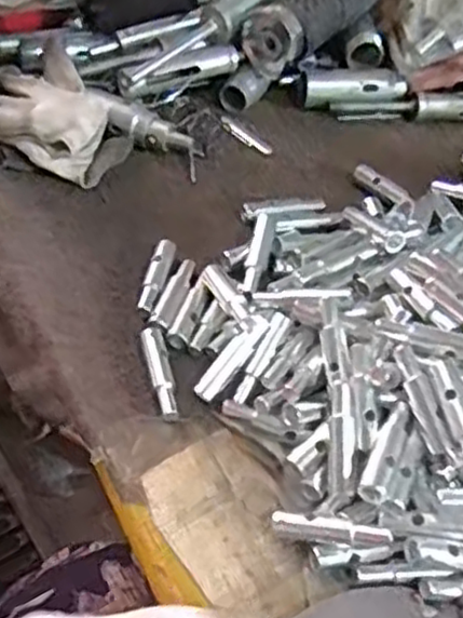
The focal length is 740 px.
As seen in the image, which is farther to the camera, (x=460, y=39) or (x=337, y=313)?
(x=460, y=39)

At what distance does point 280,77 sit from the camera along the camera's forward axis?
21.00 inches

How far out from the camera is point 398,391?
1.145 ft

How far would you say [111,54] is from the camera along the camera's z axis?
0.509 meters

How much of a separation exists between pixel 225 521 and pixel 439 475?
96mm

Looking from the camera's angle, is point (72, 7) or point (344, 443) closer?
point (344, 443)

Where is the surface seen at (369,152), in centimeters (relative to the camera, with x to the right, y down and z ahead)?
(9.1, -10.3, 52.0)

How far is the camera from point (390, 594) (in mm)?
313

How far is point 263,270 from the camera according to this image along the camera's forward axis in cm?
41.6

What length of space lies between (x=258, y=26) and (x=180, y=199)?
0.131 m

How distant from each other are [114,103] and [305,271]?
17.2 cm

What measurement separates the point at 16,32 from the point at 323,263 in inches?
11.37

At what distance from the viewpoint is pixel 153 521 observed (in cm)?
32.4

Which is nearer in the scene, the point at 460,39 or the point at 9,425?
the point at 460,39

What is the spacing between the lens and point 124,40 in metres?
0.511

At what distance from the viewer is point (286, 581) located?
317 mm

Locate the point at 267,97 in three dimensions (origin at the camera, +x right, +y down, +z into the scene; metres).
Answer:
(0.024, -0.147, 0.544)

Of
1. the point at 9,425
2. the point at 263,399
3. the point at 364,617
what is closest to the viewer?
the point at 364,617

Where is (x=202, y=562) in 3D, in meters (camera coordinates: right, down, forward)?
(-0.013, 0.111, 0.318)

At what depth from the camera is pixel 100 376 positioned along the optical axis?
37.5 centimetres

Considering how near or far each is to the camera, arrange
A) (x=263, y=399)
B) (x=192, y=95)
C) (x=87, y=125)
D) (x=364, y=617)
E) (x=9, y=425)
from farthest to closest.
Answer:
(x=9, y=425) > (x=192, y=95) > (x=87, y=125) > (x=263, y=399) > (x=364, y=617)

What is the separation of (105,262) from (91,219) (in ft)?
0.120

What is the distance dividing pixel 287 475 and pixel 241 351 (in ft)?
0.214
